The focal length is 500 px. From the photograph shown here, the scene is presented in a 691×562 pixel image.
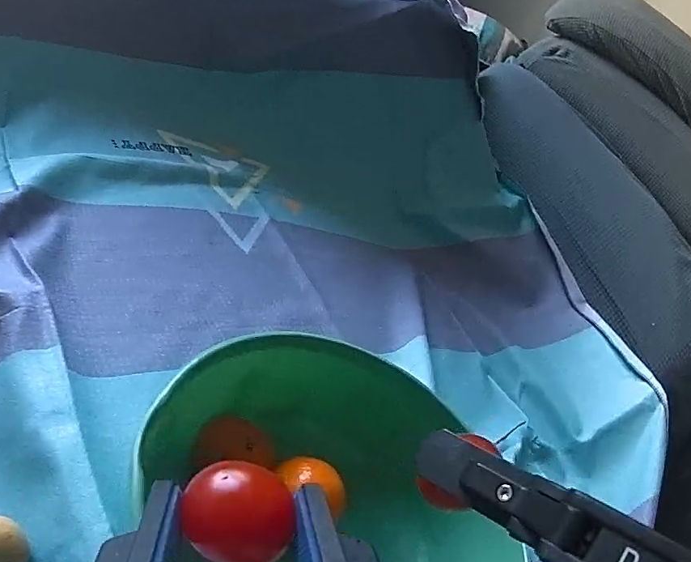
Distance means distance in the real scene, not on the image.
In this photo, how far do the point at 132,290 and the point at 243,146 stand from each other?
1.000 ft

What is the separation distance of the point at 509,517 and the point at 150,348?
0.237 metres

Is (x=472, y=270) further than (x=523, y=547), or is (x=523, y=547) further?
(x=472, y=270)

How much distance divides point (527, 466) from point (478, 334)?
175mm

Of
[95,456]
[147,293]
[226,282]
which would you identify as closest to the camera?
[95,456]

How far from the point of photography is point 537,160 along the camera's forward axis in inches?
29.52

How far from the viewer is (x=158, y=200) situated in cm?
40.4

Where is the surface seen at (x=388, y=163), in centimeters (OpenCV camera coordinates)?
(6.1, -15.7, 65.4)

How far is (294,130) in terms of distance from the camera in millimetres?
604

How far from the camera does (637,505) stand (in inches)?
17.62

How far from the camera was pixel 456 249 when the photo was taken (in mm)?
655

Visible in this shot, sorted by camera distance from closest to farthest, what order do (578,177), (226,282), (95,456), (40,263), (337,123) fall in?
(95,456) < (40,263) < (226,282) < (337,123) < (578,177)

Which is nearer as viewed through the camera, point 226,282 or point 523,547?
point 523,547

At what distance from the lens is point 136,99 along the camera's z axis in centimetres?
48.9

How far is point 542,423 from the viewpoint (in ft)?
1.758

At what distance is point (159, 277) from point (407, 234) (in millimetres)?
384

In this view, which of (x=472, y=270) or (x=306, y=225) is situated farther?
(x=472, y=270)

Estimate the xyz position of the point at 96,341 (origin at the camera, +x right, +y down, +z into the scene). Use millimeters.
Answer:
(-148, 33, 268)

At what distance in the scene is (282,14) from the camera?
53.1 cm

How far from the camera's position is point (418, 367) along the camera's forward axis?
420mm

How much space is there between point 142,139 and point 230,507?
451 mm

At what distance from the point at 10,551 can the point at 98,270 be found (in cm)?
20.6

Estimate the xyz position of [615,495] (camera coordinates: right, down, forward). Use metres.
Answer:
(0.325, 0.222, 0.475)
